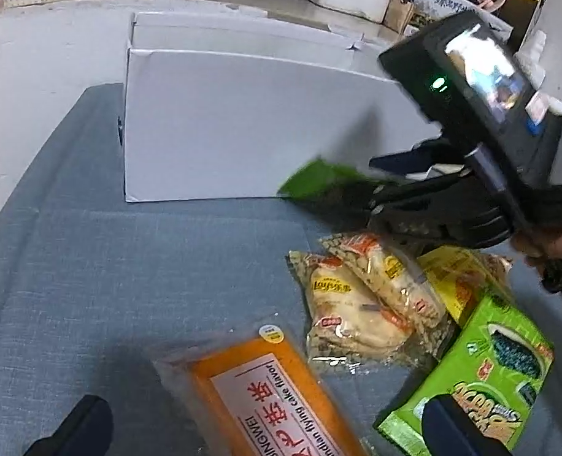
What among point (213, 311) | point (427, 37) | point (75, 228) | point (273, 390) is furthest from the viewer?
point (75, 228)

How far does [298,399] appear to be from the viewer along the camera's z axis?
171 mm

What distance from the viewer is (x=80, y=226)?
0.24 meters

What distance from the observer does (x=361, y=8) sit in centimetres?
78.8

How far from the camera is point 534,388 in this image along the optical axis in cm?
18.4

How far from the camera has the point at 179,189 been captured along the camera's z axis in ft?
0.93

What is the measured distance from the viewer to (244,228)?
28.1 cm

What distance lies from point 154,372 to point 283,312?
0.09 metres

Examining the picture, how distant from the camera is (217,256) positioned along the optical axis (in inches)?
9.89

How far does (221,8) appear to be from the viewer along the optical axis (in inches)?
17.42

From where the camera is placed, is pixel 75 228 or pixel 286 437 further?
pixel 75 228

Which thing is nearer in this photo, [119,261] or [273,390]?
[273,390]

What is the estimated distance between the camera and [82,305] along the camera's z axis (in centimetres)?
19.5

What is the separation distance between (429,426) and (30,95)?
61.0 centimetres

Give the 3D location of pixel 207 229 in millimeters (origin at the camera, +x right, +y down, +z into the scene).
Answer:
(-53, 1, 271)

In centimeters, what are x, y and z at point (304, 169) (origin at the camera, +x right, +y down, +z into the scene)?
(1.9, -4.8, 30.7)

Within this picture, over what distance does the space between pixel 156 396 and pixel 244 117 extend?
19.1 cm

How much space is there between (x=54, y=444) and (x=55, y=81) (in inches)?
21.40

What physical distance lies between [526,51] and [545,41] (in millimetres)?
65

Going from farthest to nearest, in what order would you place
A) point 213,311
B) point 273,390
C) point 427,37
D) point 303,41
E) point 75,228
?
point 303,41 → point 75,228 → point 213,311 → point 273,390 → point 427,37

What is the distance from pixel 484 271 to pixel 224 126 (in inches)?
9.01

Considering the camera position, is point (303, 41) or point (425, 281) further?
point (303, 41)

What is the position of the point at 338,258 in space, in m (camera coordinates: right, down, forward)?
(0.038, 0.020, 0.245)
